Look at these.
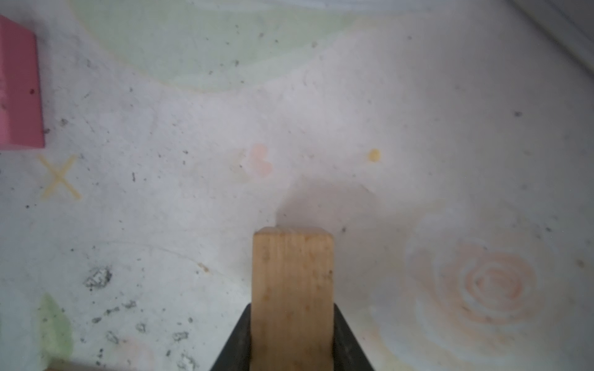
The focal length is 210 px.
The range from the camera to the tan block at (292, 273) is 2.9 inches.
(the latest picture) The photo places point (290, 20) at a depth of 4.2 inches.
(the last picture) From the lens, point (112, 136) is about 4.6 inches away.
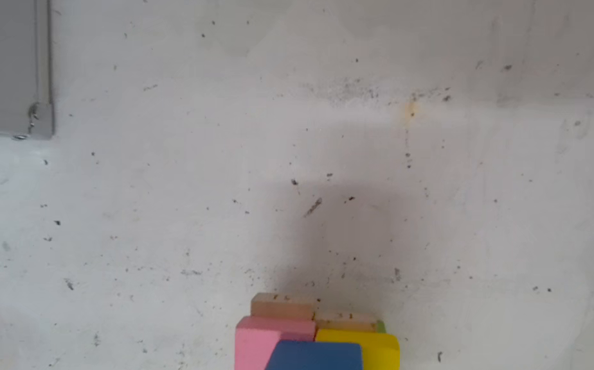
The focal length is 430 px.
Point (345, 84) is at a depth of 8.0 inches.
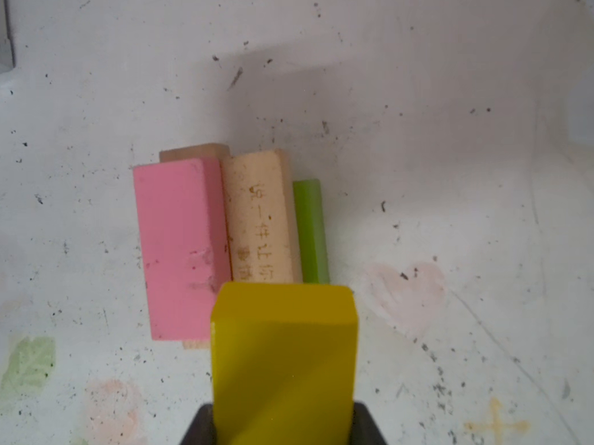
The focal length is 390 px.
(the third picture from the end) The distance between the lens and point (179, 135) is 4.5 inches.
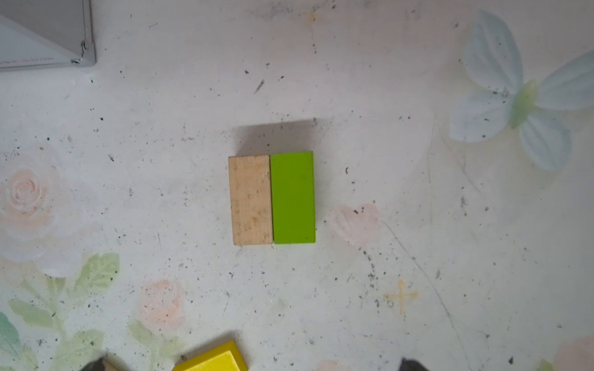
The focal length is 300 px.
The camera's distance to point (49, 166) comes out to 9.1 inches.
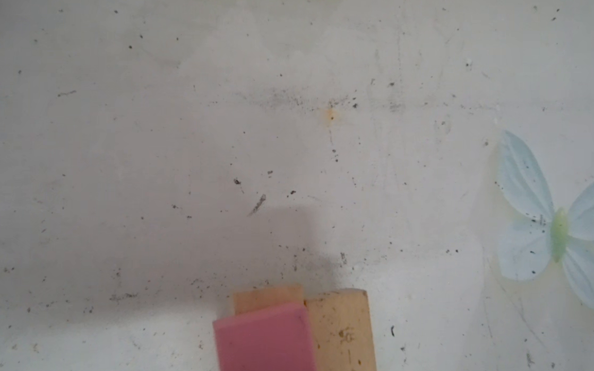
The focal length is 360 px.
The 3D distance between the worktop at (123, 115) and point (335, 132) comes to 4.0 inches.
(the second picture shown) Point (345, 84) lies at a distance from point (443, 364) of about 5.2 inches.
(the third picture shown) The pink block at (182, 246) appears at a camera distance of 5.2 inches.
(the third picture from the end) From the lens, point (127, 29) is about 7.6 inches away.
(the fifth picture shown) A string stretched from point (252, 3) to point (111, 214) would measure 4.7 inches.
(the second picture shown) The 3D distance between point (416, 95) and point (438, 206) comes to 1.9 inches.
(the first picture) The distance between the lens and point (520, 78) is 3.9 inches.
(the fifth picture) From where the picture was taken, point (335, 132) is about 7.5 inches away.
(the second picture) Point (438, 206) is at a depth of 7.8 inches.
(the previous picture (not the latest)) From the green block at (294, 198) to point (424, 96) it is 4.7 inches.
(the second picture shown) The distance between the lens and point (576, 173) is 7.5 inches.
